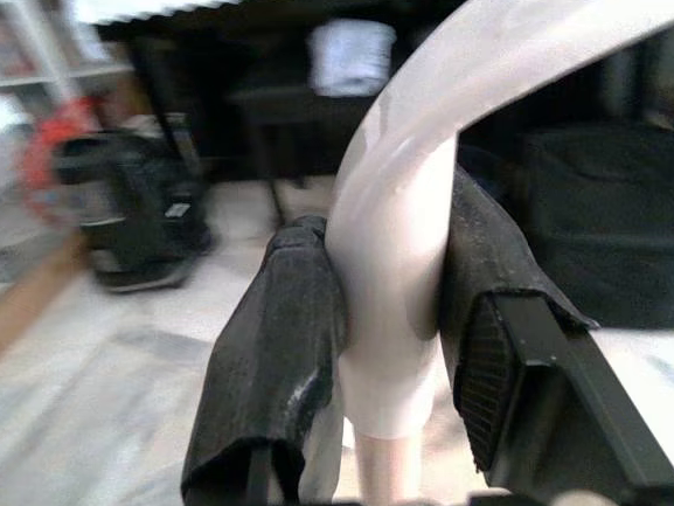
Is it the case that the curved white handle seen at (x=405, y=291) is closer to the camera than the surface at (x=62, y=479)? Yes
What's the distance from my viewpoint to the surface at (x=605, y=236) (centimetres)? 83.1 cm
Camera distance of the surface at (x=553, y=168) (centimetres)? 101.2 cm
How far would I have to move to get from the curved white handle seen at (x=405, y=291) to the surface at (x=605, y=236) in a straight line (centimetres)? 89.1 cm
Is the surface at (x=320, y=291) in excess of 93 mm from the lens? No
